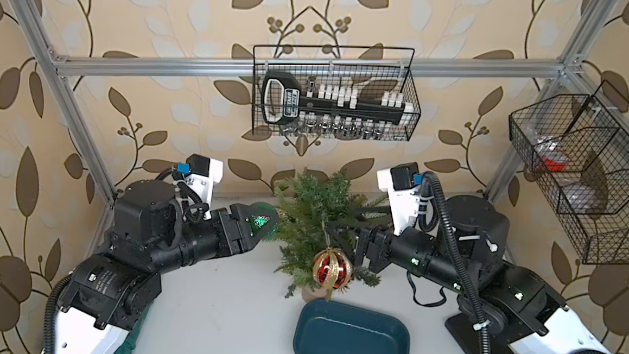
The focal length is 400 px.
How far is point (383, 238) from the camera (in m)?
0.521
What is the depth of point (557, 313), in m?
0.445
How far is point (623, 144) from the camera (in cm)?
75.8
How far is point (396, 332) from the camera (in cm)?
90.2
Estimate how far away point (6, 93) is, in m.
0.809
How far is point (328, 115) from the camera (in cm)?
88.0
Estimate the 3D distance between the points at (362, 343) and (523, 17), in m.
0.802
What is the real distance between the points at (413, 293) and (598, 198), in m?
0.547
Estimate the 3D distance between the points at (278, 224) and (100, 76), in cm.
68.9
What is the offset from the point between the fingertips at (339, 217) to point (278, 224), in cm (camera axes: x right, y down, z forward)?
-9.6, 1.1, -3.5
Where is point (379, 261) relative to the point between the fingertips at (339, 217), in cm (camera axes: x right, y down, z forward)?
4.1, 6.2, -8.0
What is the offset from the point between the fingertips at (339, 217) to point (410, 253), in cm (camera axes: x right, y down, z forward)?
7.9, 5.2, -9.1
